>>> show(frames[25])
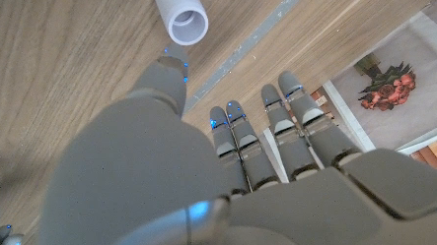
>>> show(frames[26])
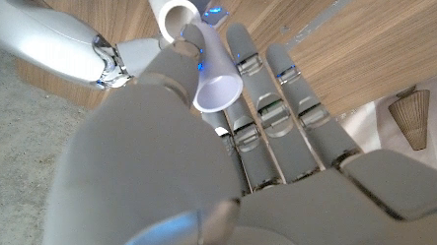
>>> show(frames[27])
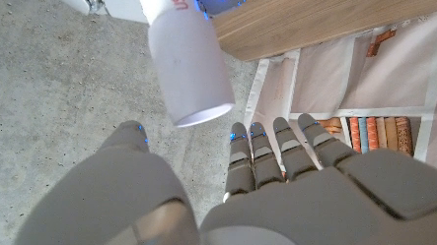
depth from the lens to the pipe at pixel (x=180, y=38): 4.1 inches.
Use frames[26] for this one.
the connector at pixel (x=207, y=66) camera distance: 5.2 inches.
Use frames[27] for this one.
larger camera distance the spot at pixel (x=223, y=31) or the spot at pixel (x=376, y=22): The spot at pixel (x=223, y=31).
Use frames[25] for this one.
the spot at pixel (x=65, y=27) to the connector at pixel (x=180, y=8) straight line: 3.9 inches.
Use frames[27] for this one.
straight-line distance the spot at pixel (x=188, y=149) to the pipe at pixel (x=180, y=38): 29.7 inches.
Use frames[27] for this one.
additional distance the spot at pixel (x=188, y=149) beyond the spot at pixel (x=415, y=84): 17.2 inches.
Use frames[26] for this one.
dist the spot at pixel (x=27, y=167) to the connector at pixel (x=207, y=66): 29.8 inches.
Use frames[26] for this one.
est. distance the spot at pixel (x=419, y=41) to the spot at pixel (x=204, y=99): 17.5 inches.
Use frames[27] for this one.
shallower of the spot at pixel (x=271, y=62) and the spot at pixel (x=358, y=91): The spot at pixel (x=358, y=91).
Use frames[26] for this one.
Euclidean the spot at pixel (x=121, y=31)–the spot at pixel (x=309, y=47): 14.9 inches.
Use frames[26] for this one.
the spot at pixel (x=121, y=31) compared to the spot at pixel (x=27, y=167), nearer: The spot at pixel (x=121, y=31).
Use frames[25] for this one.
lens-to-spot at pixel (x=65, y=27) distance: 7.6 inches.
